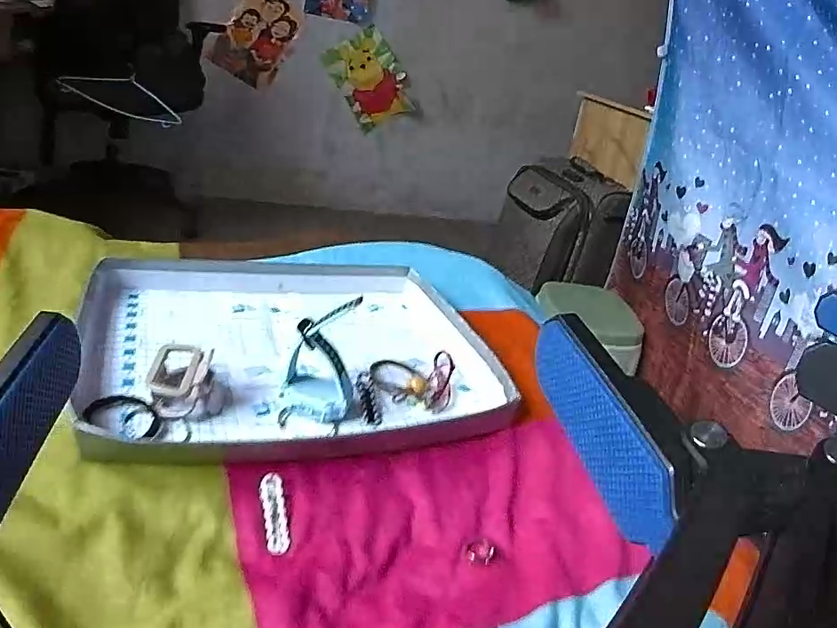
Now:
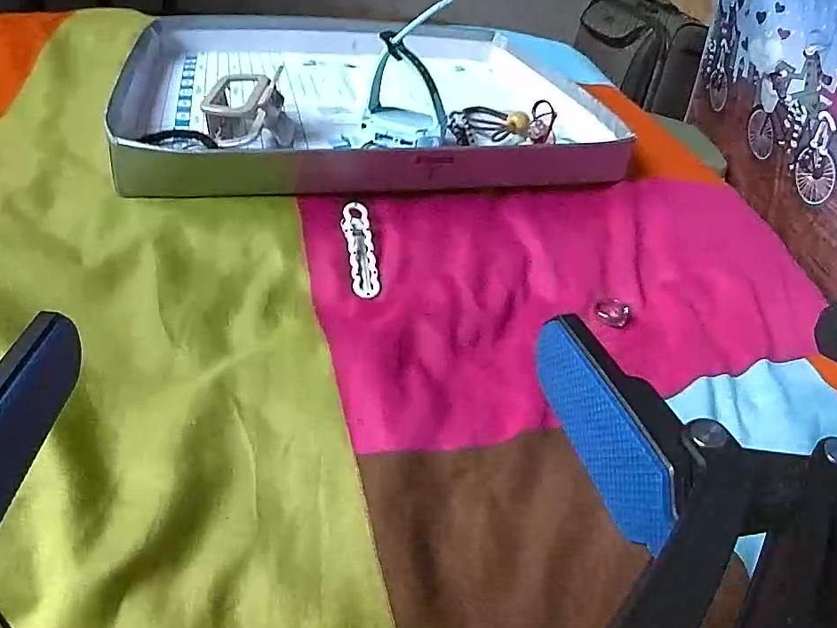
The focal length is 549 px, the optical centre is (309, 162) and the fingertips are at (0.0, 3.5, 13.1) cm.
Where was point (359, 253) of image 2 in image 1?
[273, 517]
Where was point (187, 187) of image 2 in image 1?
[136, 458]
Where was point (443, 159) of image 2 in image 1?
[343, 441]
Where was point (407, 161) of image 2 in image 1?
[314, 444]
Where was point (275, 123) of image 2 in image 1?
[207, 396]
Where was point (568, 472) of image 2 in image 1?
out of view
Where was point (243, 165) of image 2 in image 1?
[180, 450]
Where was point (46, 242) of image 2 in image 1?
[30, 507]
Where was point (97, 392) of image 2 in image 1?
[83, 625]
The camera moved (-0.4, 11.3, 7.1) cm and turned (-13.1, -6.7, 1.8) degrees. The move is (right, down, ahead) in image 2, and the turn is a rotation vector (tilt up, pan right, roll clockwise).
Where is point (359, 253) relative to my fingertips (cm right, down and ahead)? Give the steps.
Match in image 1: (273, 517)
Lens distortion: too large to triangulate
Estimated depth ≈ 28.3 cm
Right of the camera = (x - centre x) × depth / focal length = (359 - 309) × 28.3 / 549 = 2.6 cm
Down from the camera = (y - centre y) × depth / focal length = (253 - 162) × 28.3 / 549 = 4.7 cm
From the fingertips = (right, down, depth) - fingertips = (2.6, 4.7, 28.3) - (0.0, 3.5, 13.1) = (2.6, 1.2, 15.2) cm
Between the fingers? no
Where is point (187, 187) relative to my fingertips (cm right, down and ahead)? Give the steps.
Match in image 1: (136, 458)
Lens distortion: too large to triangulate
Estimated depth ≈ 30.0 cm
Right of the camera = (x - centre x) × depth / focal length = (187 - 309) × 30.0 / 549 = -6.7 cm
Down from the camera = (y - centre y) × depth / focal length = (187 - 162) × 30.0 / 549 = 1.4 cm
From the fingertips = (right, down, depth) - fingertips = (-6.7, 1.4, 30.0) - (0.0, 3.5, 13.1) = (-6.7, -2.1, 16.9) cm
Between the fingers? no
